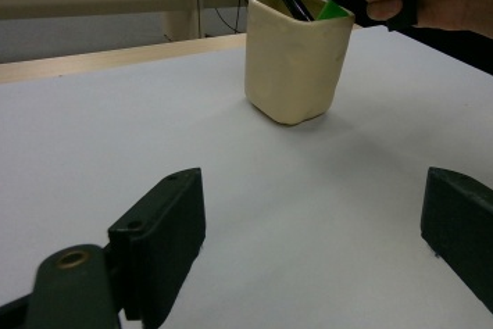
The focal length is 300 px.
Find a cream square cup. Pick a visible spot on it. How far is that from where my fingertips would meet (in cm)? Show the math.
Where the fingertips would meet: at (315, 184), depth ≈ 11.4 cm
Cream square cup: at (295, 49), depth ≈ 26.7 cm
Forward = object depth - fingertip depth = 26.7 - 11.4 = 15.3 cm
Right of the fingertips ≈ -0.5 cm
Down from the fingertips ≈ -10.9 cm
Distance = √(forward² + right² + down²) = √(15.3² + (-0.5)² + (-10.9)²) = 18.8 cm
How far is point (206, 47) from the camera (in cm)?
49.6
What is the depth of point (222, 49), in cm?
50.1
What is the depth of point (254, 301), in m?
0.191
